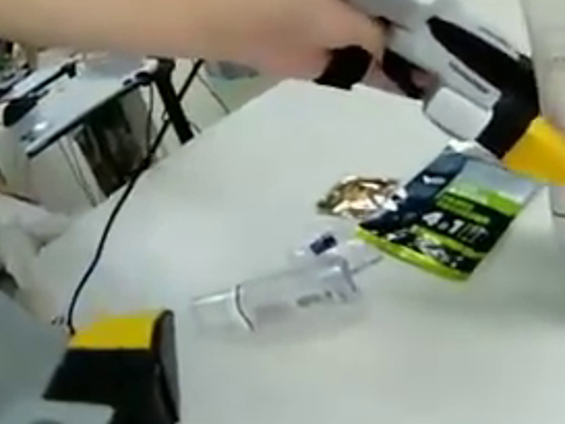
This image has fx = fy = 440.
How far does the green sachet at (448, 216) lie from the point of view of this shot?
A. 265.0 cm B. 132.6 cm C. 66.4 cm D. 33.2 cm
D
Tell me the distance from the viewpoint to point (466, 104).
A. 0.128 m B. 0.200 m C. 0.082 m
B
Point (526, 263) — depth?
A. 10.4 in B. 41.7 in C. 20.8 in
A
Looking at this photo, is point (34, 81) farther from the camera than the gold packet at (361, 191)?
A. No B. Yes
B
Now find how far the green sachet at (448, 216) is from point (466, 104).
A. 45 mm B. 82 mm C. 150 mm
C
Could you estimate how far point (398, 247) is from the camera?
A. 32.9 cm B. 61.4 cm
A
